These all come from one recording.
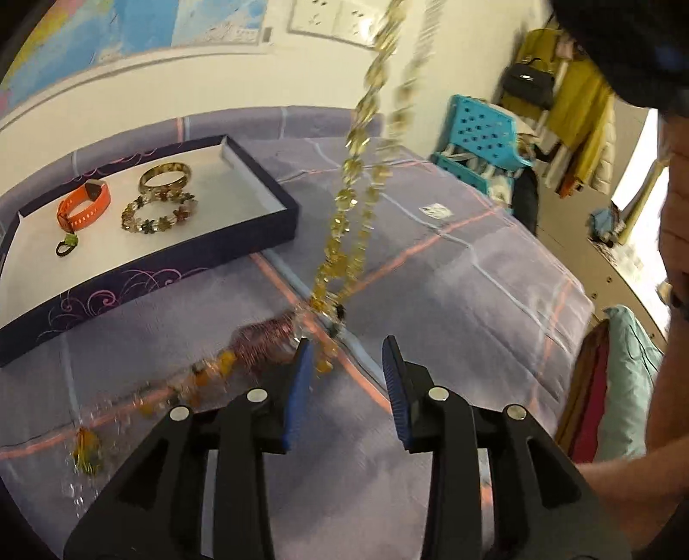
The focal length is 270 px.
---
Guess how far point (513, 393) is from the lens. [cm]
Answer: about 14.8 centimeters
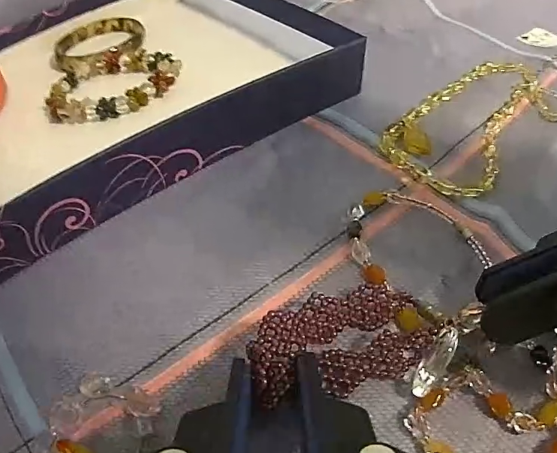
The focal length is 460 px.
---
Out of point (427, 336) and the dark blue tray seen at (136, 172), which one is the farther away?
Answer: the dark blue tray seen at (136, 172)
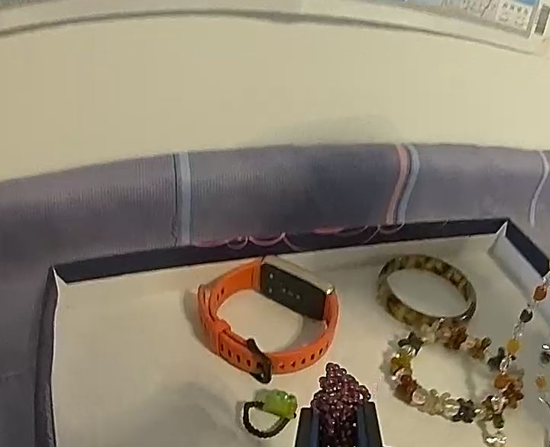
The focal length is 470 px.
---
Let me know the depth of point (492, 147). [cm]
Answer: about 38.8 centimeters
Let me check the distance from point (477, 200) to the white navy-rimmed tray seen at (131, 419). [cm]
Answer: about 32.9 centimeters
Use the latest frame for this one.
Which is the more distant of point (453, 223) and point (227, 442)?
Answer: point (453, 223)
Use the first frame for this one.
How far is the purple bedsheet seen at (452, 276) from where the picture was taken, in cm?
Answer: about 21.7 centimeters
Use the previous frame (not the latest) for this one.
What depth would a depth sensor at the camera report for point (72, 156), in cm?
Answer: about 19.7 centimeters
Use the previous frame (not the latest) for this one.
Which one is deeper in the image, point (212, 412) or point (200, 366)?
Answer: point (200, 366)
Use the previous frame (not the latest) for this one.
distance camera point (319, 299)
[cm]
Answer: about 14.5 centimeters
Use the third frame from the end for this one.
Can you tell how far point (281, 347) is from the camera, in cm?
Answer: about 13.5 centimeters
